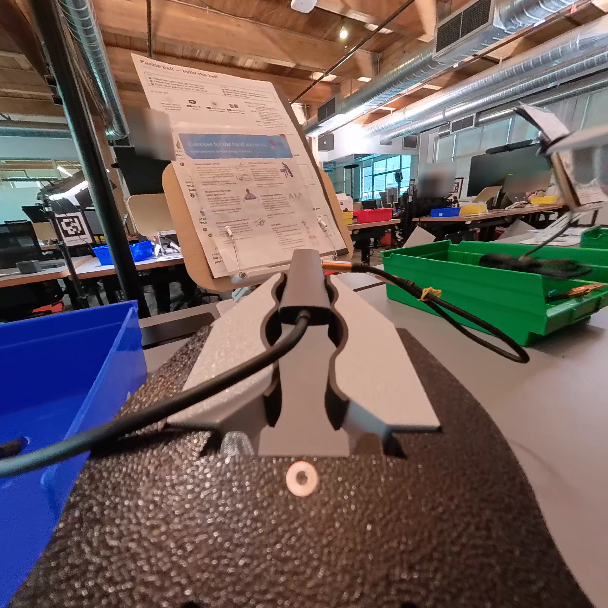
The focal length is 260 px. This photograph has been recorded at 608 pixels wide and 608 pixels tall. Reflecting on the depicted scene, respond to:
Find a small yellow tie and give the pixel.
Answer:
(427, 291)

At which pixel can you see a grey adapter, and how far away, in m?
(305, 286), 0.127 m

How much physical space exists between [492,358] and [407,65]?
16.023 ft

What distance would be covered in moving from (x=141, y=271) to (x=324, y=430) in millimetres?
1737

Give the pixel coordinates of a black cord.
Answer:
[197,395]

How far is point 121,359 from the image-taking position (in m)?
0.228

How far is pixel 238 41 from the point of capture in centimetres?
354.7

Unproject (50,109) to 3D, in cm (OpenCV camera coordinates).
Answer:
(-466.4, -357.0, 468.8)

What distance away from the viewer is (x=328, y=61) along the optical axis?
4.195 m

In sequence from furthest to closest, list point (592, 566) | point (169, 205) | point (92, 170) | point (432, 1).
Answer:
point (432, 1)
point (92, 170)
point (169, 205)
point (592, 566)

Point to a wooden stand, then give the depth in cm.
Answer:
(180,218), 41.3 cm

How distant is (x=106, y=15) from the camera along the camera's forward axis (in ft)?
9.458

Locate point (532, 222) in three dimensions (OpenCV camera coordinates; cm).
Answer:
(351.5, -125.0, 392.5)

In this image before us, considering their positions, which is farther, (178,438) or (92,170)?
(92,170)

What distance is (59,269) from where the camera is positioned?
4.422 feet

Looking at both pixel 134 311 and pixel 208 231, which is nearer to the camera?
pixel 134 311

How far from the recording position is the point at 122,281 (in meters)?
0.720

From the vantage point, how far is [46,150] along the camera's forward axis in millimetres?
4906

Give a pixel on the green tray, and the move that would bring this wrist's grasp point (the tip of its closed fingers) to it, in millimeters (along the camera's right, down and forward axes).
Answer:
(493,296), offset (264, 4, 203)

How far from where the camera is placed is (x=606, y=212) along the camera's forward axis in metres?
4.467

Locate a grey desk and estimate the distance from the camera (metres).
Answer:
(542,411), 0.241 metres

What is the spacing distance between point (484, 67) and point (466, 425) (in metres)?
7.527

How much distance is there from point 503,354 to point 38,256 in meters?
2.922
